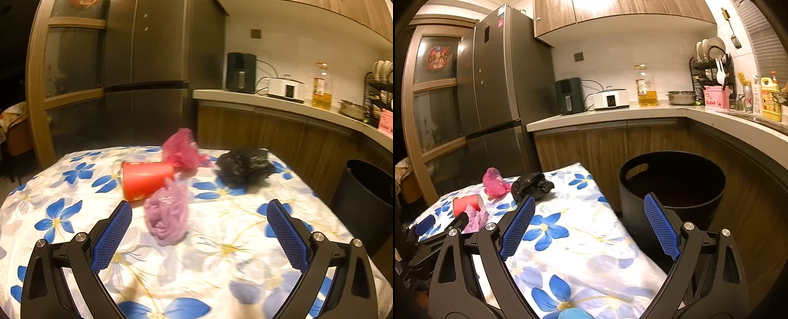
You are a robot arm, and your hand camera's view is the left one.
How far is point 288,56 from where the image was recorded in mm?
978

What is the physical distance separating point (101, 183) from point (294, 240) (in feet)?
1.08

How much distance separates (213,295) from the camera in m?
0.13

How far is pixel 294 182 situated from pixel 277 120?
0.51 meters

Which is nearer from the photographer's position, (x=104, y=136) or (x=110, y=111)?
(x=110, y=111)

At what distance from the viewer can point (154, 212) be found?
190 mm

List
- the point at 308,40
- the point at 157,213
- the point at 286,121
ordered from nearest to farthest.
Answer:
the point at 157,213 → the point at 286,121 → the point at 308,40

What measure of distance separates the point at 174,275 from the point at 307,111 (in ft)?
2.79

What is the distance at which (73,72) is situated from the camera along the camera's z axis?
0.83m

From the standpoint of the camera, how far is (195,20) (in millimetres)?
676

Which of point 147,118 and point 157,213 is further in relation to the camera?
point 147,118

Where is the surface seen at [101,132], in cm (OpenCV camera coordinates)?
(-80.7, -23.2, 121.1)

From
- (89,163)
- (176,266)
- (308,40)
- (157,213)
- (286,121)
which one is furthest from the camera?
(308,40)

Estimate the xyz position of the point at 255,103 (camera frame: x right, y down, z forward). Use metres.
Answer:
(0.299, -0.285, 0.763)

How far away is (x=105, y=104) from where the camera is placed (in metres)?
1.07

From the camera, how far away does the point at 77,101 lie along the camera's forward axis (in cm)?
90.9

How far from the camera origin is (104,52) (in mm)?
898

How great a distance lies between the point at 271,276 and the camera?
0.14 meters

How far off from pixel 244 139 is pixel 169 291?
0.84m

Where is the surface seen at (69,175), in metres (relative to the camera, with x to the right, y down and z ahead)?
(-0.297, 0.039, 0.298)

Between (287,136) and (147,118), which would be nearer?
(287,136)

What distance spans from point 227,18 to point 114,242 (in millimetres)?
1640

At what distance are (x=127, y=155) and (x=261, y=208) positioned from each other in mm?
349
